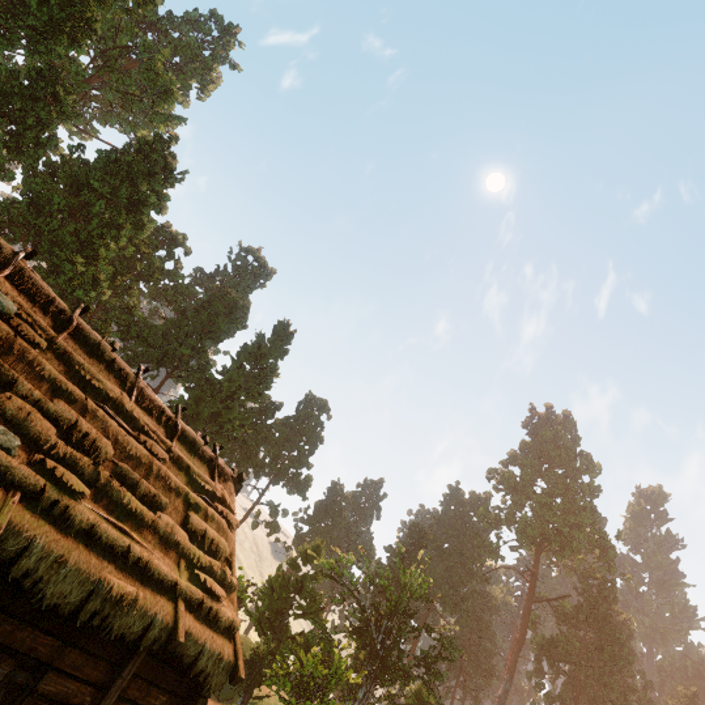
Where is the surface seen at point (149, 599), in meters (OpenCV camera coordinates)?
(-3.92, 4.84, 8.52)

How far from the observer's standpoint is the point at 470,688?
5490 centimetres

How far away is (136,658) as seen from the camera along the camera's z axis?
840cm

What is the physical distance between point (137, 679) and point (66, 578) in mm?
2917

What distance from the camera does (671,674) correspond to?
6542cm

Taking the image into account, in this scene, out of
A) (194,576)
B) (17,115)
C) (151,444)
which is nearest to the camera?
(194,576)

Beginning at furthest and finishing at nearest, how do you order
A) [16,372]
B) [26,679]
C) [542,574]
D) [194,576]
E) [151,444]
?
[542,574] → [151,444] → [194,576] → [16,372] → [26,679]

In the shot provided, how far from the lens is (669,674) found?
216 feet

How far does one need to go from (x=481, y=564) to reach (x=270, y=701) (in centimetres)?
3546

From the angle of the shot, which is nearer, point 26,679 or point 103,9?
point 26,679

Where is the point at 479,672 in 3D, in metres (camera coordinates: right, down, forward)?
(17.36, 43.31, 55.98)

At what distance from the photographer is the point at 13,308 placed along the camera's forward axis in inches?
365

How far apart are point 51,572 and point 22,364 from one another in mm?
4108

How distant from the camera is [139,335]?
144 feet

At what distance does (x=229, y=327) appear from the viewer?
57.9m

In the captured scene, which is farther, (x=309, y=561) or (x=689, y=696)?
(x=689, y=696)

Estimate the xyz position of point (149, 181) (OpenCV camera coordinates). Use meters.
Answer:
(-16.68, -14.24, 35.83)

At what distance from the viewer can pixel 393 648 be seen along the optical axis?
2536cm

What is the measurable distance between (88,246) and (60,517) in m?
30.5

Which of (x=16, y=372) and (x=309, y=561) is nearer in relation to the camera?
(x=16, y=372)

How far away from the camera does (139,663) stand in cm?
850

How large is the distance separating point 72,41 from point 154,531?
3708cm

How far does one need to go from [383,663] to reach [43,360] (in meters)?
26.2
